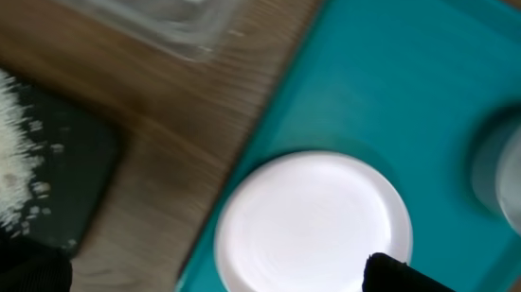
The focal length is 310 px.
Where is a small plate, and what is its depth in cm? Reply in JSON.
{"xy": [315, 213], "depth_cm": 30.8}
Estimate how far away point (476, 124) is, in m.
0.293
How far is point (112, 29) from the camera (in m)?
0.279
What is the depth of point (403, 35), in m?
0.277
